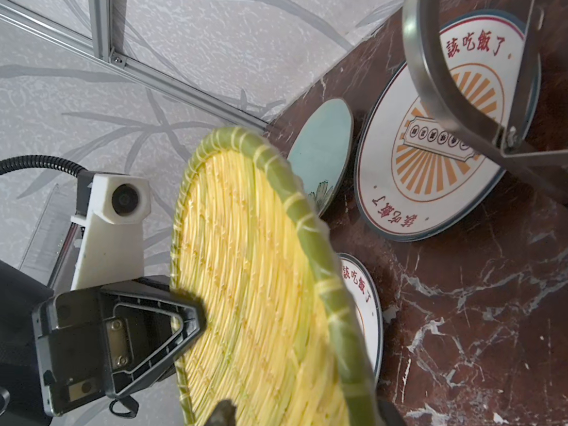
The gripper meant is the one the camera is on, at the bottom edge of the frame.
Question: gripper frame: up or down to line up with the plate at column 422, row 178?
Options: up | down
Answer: down

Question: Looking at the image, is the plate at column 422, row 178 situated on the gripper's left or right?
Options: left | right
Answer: right

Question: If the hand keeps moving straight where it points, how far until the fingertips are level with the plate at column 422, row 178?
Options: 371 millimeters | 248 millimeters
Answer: 248 millimeters

